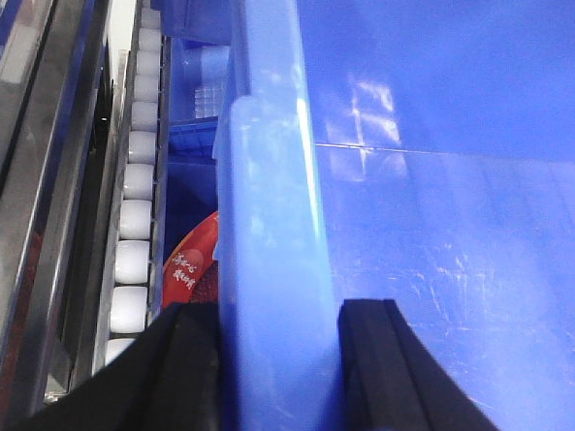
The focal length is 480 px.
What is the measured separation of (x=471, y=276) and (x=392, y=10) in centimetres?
17.4

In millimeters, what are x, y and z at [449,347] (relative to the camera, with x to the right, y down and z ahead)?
(96, 78, 293)

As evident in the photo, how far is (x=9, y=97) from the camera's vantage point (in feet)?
1.187

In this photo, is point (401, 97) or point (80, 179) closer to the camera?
point (401, 97)

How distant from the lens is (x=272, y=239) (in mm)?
90

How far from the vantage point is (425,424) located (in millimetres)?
69

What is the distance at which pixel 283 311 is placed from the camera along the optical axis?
8.7 cm

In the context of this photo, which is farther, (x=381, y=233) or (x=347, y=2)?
(x=381, y=233)

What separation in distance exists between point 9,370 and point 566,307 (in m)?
0.345

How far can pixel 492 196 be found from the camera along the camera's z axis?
34.5 centimetres

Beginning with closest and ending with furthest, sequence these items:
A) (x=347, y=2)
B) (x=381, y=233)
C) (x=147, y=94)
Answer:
(x=347, y=2) < (x=381, y=233) < (x=147, y=94)

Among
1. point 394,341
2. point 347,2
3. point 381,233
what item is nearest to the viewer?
point 394,341

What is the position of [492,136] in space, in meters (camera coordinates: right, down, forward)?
(0.139, -0.054, 0.329)

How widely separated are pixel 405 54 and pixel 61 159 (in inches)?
12.18

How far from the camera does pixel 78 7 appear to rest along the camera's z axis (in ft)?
1.497

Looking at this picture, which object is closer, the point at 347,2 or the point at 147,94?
the point at 347,2

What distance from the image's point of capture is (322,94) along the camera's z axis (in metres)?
0.286

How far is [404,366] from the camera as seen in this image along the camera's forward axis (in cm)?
8.1

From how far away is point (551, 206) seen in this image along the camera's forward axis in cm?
35.3

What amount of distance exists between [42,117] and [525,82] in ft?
1.116

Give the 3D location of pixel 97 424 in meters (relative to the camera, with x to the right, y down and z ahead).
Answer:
(-0.025, 0.028, 0.065)

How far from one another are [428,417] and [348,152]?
28.1cm

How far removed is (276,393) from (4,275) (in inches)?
10.34
